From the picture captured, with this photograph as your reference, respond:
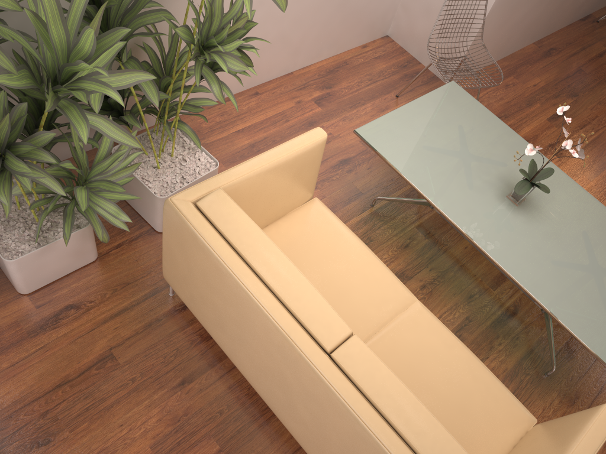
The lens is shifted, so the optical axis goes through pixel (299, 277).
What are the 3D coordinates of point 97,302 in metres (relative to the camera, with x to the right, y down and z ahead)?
(-1.01, 0.12, 2.62)

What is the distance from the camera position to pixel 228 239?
2013 millimetres

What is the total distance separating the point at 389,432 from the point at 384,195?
2.03m

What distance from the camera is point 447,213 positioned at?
2698 millimetres

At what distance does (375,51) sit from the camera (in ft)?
14.1

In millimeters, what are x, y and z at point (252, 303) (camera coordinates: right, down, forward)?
(-171, 96, 1933)

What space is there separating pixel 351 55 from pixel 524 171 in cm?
207

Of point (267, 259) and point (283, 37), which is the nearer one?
point (267, 259)

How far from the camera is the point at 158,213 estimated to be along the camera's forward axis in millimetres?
2774

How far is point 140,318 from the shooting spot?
8.63 feet

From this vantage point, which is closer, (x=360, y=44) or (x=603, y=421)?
(x=603, y=421)

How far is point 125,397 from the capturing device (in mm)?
2411

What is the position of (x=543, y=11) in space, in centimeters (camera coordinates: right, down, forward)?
(211, -230, 450)

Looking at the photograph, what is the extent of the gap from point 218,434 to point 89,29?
67.9 inches

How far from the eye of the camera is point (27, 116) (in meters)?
2.19

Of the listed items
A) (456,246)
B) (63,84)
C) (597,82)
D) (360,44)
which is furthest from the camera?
(597,82)

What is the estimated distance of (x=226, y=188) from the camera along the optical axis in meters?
2.18

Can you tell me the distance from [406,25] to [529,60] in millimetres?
1317

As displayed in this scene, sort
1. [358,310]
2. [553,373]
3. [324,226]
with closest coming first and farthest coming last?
[358,310] → [324,226] → [553,373]

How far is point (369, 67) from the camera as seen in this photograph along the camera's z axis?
4.17 meters

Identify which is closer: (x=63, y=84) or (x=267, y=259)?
(x=63, y=84)

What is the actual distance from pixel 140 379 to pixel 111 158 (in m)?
1.02

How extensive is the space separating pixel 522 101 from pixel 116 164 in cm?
356
